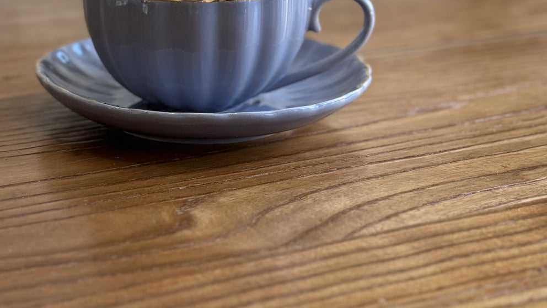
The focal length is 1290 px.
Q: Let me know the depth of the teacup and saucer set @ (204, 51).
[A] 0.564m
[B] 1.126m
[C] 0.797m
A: [A] 0.564m
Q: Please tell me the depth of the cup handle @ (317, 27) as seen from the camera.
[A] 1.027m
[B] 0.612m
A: [B] 0.612m
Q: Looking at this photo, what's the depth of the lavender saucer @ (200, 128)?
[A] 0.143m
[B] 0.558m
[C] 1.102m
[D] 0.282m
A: [B] 0.558m
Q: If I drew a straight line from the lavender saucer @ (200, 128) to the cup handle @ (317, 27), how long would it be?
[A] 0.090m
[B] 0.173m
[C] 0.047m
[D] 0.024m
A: [A] 0.090m
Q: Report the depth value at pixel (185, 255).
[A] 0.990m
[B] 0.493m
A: [B] 0.493m
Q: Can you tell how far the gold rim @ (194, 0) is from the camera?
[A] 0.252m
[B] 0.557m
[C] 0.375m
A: [B] 0.557m
